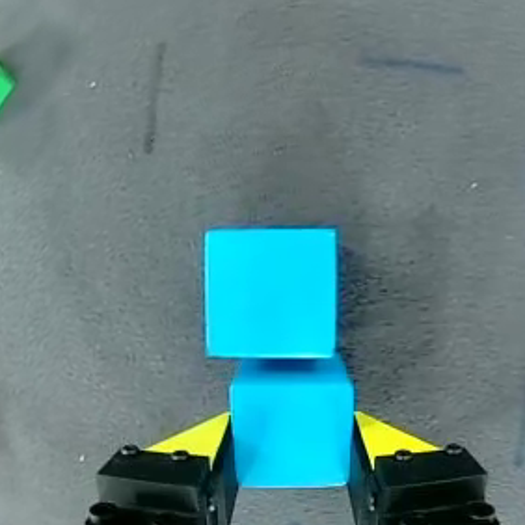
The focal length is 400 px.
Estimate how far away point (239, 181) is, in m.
0.116
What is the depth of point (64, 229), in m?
0.117
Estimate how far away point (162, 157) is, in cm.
11.6
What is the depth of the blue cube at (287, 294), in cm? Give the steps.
Actual span ~ 2.9 cm
Edge pixels: (205, 294), (336, 294)
Span in the image = 336 - 205 = 131 px
Distance from the camera = focal length * actual span / span in the image = 400 * 2.9 / 131 = 8.9 cm
